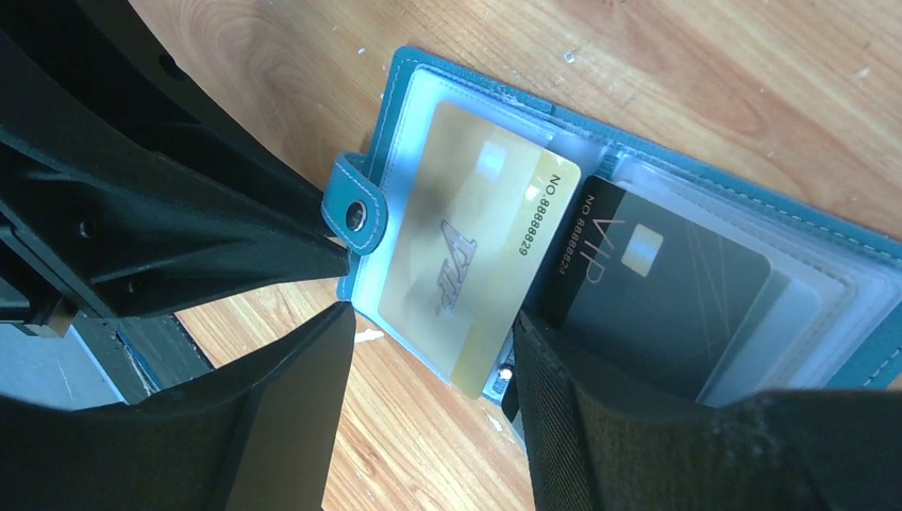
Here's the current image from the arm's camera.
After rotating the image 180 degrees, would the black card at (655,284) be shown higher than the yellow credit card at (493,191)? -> Yes.
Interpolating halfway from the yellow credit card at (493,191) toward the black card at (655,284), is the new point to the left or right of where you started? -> Right.
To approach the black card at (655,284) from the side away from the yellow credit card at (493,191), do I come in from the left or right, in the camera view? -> Right.
